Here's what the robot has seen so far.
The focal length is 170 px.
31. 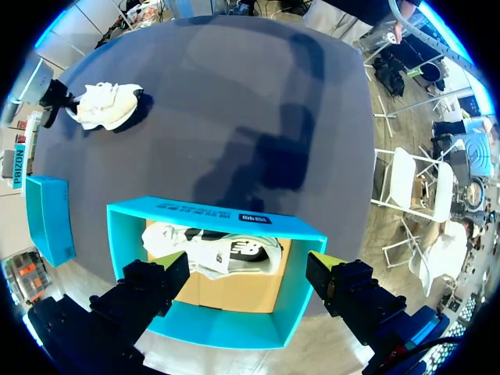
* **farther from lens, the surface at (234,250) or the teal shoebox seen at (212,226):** the surface at (234,250)
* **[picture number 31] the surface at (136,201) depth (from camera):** 277 millimeters
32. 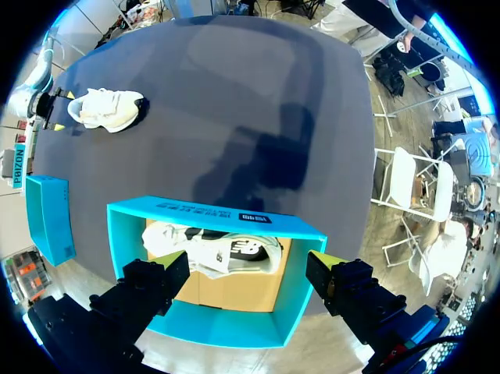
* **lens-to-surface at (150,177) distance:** 345 millimeters
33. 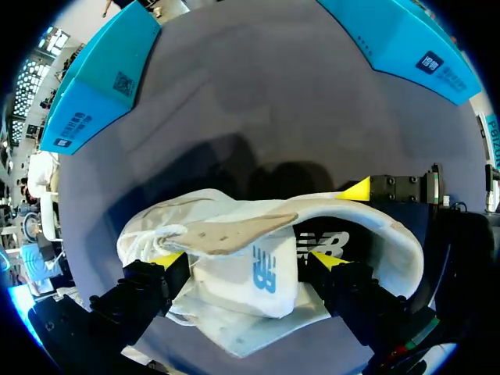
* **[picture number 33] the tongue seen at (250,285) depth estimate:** 86 millimeters
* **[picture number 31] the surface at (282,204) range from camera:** 367 millimeters
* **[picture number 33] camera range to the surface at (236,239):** 71 millimeters
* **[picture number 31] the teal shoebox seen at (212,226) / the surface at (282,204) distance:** 193 millimeters
